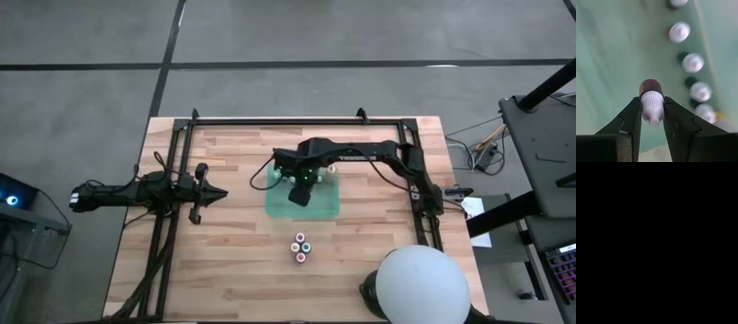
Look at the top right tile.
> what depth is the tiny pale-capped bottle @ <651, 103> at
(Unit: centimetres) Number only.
9.4
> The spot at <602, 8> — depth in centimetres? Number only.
16.4
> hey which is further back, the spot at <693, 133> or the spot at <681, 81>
spot at <681, 81>
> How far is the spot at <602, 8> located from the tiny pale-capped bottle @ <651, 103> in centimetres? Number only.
13.5
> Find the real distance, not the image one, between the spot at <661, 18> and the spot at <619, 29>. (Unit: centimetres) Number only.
5.2
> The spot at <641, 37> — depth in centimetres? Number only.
17.8
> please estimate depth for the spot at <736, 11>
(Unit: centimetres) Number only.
18.1
